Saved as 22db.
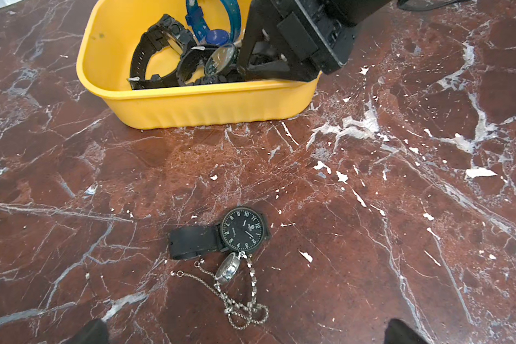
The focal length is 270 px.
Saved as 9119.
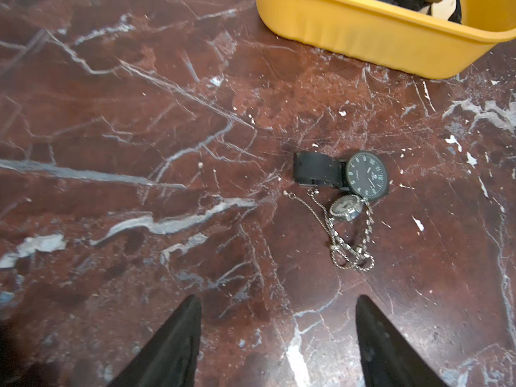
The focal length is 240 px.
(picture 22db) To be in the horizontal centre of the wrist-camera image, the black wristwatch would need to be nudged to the right.
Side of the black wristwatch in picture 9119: right.
